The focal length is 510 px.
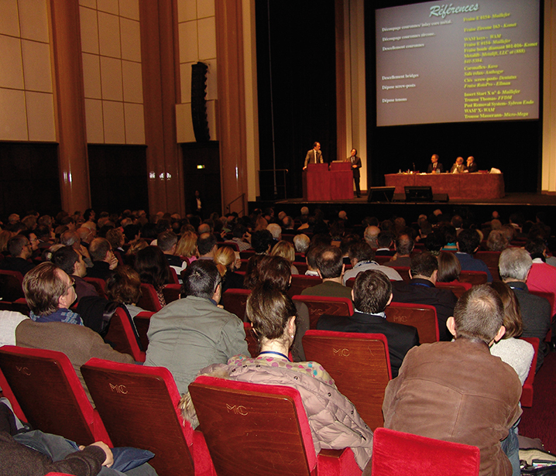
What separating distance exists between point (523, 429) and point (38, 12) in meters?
11.1

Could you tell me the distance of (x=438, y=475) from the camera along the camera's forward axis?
1.33 metres

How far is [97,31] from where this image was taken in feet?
37.0

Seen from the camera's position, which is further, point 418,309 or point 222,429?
point 418,309

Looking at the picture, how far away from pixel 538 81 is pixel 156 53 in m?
8.96

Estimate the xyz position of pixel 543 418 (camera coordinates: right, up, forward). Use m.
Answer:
(1.48, -1.01, 2.82)

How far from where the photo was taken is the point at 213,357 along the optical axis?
216 cm

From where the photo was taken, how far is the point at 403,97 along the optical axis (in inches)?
500

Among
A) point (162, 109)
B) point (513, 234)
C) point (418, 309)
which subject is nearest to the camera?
point (418, 309)

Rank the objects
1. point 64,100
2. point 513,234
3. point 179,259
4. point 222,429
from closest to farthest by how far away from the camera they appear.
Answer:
point 222,429 < point 179,259 < point 513,234 < point 64,100

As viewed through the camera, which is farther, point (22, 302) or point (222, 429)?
point (22, 302)

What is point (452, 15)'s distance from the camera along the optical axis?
11.6m

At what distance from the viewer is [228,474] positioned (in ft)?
5.62

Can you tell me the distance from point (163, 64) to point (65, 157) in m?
3.55

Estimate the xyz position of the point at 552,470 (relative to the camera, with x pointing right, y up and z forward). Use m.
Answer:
(0.99, -0.84, 1.82)

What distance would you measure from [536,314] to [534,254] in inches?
48.5

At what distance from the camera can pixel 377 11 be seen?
1260cm

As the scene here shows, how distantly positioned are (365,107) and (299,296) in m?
11.6

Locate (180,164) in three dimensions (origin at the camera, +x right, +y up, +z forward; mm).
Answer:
(-2490, 1885, 12945)

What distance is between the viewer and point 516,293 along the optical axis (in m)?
2.96

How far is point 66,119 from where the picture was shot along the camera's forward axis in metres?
10.6

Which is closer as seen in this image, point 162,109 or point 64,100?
point 64,100

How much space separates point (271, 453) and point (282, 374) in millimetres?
241
